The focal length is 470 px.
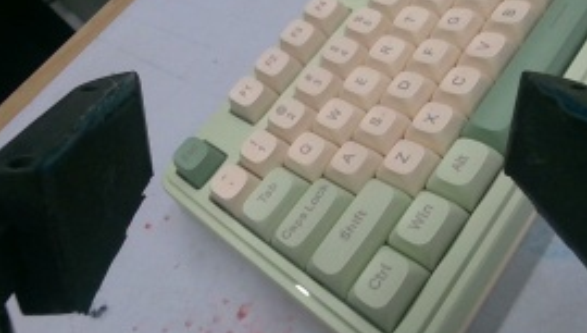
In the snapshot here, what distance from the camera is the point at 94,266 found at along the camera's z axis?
0.082 meters

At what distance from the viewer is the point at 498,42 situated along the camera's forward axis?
175mm

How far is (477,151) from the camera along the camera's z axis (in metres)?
0.157

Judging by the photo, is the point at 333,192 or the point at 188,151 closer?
the point at 333,192

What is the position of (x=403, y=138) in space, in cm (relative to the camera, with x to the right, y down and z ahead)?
(4.2, -1.1, 17.9)

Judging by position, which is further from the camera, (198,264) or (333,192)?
(198,264)

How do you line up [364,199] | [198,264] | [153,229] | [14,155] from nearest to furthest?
[14,155] → [364,199] → [198,264] → [153,229]

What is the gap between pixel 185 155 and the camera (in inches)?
8.20

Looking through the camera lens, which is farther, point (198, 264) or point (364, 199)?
point (198, 264)

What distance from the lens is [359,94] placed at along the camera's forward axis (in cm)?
19.2

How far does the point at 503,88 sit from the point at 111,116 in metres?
0.136

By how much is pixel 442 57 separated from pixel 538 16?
4.1 centimetres

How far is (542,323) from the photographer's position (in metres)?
0.148

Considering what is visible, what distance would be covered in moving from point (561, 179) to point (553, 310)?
0.267 feet

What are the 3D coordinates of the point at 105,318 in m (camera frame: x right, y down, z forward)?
(-0.089, 0.072, 0.231)

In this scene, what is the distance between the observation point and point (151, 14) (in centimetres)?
39.7

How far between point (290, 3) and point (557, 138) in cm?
25.3

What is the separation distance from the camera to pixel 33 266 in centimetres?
7.4

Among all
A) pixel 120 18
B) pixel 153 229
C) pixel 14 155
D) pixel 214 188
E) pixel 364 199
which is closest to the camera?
pixel 14 155

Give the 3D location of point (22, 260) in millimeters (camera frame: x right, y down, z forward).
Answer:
(-41, 14, 73)

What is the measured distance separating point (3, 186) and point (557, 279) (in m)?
0.155

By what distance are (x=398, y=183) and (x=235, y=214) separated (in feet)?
0.218

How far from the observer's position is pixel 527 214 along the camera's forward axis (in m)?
0.157
